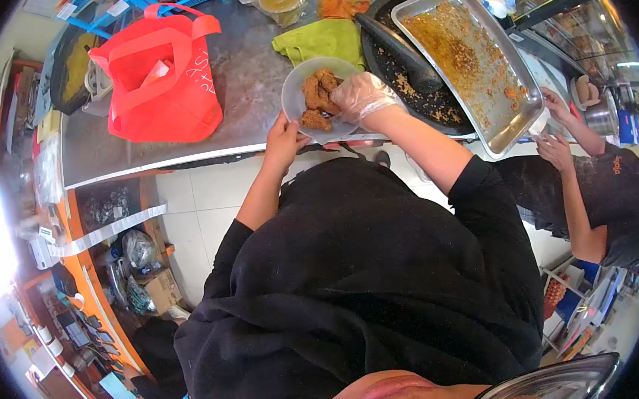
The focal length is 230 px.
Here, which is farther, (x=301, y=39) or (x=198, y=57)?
(x=301, y=39)

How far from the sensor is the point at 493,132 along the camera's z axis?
0.404 m

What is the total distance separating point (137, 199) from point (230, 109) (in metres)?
1.221

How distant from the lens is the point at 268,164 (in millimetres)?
385

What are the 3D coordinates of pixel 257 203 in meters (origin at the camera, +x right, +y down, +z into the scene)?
(-0.104, 0.007, 0.382)

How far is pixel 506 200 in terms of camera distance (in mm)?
264

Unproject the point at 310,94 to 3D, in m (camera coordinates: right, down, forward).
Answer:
(-0.017, -0.217, 0.443)

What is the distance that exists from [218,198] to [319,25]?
3.634 ft

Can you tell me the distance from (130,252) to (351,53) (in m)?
1.633

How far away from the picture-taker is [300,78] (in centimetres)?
43.6

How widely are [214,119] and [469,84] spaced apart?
576mm

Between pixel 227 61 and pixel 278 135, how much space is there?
0.263 meters

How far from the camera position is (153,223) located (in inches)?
46.79

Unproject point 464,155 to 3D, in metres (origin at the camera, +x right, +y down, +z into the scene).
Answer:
(0.258, -0.076, 0.345)

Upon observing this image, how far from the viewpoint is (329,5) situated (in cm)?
41.2

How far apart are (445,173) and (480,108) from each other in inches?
9.15

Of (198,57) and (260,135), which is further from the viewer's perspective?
(260,135)

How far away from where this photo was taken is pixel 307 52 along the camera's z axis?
1.371 feet

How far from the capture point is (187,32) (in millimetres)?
212

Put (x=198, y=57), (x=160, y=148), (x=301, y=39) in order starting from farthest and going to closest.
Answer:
(x=160, y=148) → (x=301, y=39) → (x=198, y=57)

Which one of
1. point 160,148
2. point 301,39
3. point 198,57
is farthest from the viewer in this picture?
point 160,148

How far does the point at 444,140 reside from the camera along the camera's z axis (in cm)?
34.8
